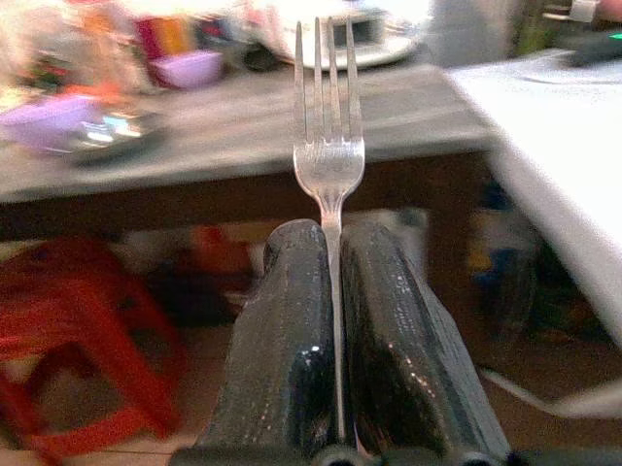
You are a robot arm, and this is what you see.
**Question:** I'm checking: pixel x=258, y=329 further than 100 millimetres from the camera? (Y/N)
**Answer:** N

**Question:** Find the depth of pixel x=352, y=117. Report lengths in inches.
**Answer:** 5.2 inches

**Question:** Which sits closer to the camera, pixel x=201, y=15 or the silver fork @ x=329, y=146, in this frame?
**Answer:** the silver fork @ x=329, y=146

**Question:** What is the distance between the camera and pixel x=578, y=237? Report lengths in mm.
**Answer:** 230 millimetres

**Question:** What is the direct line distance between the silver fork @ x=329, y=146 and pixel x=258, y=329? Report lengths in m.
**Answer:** 0.077 metres

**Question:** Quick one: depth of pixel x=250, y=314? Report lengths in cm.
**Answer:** 6.6 centimetres

